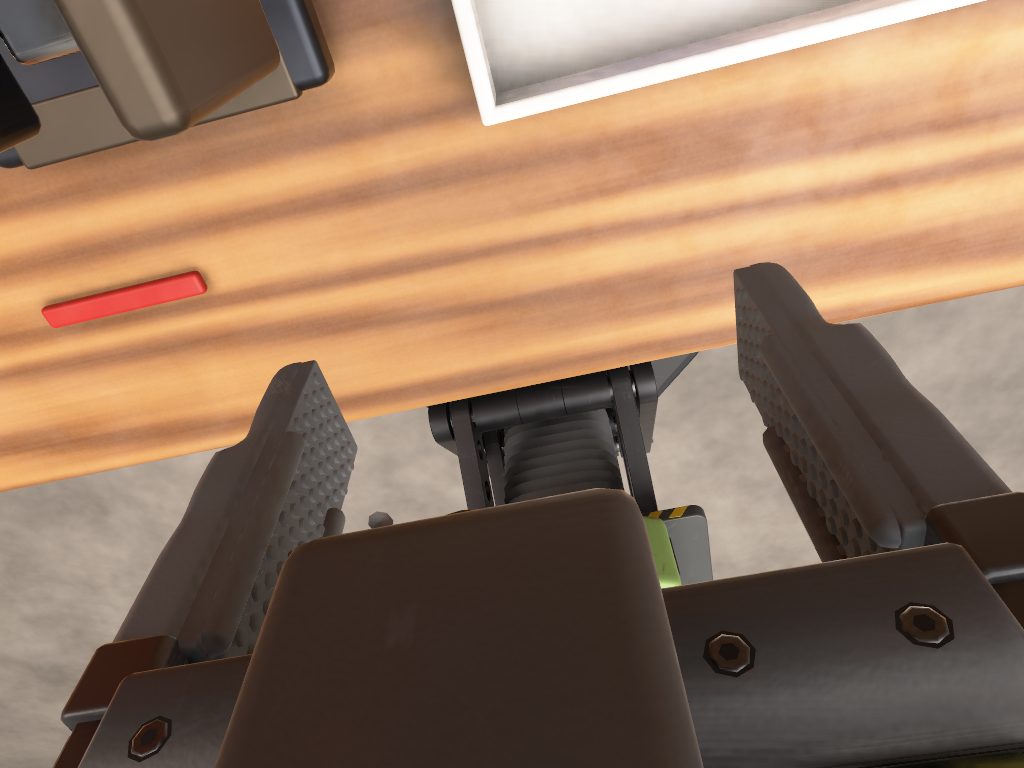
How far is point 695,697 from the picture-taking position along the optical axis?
6.2cm

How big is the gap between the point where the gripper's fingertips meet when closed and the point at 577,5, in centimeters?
31.8

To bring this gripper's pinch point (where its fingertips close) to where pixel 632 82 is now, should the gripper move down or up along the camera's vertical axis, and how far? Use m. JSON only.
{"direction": "up", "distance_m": 0.164}

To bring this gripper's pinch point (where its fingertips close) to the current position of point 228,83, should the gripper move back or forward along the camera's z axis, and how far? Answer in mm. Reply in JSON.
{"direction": "forward", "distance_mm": 107}

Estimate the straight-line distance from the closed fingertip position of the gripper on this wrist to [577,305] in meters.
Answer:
0.372

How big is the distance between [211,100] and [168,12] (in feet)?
0.098

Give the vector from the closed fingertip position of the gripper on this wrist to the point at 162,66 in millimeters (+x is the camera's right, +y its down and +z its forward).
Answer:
(-119, -100, 63)

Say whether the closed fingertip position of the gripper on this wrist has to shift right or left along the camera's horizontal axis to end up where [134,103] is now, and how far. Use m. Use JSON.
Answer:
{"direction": "left", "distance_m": 0.129}

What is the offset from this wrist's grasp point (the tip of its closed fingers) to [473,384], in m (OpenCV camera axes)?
(-0.036, 0.005, 0.405)

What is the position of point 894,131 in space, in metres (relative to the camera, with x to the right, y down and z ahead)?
(0.256, -0.169, 0.451)

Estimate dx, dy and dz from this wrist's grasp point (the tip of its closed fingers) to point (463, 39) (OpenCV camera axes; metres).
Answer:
(-0.030, -0.181, 0.204)

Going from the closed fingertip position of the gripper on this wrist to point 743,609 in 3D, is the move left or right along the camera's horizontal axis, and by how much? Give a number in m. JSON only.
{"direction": "right", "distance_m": 0.019}

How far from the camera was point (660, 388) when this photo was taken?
1250 mm

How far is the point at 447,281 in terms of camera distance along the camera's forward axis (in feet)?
1.671

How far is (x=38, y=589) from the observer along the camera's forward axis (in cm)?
192.2

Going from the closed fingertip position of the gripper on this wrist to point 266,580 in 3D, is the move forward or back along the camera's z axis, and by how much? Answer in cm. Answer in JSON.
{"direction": "back", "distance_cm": 4.3}

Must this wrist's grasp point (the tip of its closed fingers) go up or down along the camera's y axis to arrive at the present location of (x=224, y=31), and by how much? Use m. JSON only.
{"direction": "up", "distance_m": 0.137}

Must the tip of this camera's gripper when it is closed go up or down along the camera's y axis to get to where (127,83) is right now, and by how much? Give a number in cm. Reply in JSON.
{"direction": "up", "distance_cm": 9.4}

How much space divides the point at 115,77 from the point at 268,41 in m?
0.114
